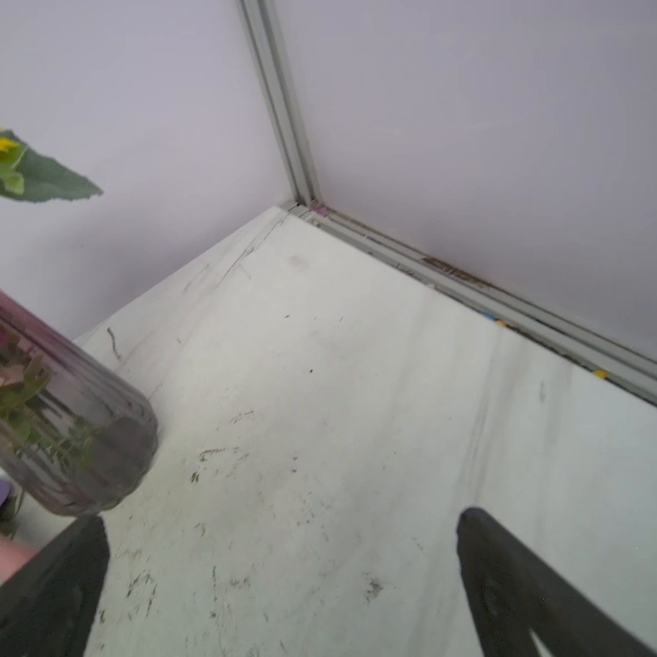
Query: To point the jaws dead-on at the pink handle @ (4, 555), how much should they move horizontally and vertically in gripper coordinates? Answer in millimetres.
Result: left 192 / down 172
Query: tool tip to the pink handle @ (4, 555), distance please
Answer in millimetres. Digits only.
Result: 277
